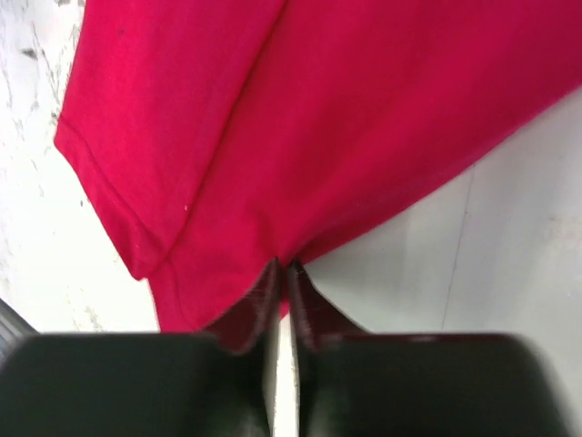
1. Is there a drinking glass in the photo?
No, none is visible.
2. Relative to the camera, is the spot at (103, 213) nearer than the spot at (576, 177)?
No.
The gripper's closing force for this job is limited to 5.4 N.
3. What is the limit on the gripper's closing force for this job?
The closing force is limited to 5.4 N.
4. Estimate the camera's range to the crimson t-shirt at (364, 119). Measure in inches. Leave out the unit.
4.6
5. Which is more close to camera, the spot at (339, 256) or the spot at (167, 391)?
spot at (167, 391)
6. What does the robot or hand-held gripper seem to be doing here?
Gripping or handling a piece of fabric.
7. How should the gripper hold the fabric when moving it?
Pinch it firmly and lift slowly.
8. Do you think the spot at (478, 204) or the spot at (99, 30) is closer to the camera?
spot at (478, 204)
